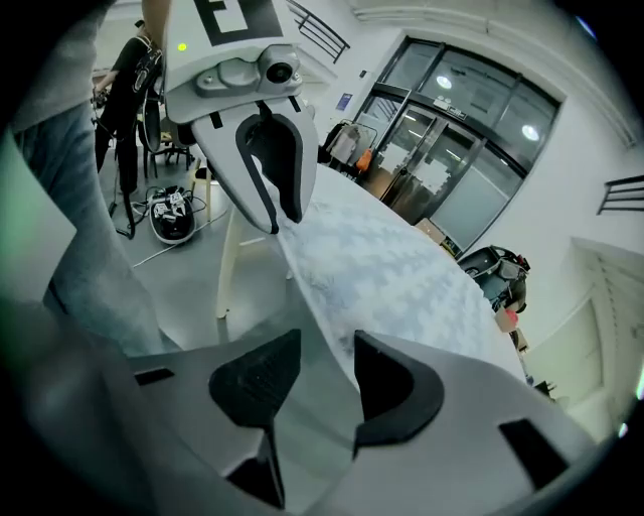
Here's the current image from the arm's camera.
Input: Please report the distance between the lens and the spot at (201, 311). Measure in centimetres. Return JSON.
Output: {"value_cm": 61.8}
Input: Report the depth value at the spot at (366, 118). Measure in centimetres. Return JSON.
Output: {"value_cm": 275.8}
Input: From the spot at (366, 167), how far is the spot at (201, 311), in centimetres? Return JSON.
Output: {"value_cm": 327.8}
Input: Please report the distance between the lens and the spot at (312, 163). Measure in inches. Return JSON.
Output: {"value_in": 4.8}
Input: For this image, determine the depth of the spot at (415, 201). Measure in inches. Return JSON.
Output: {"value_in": 101.7}
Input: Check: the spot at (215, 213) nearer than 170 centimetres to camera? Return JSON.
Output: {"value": true}
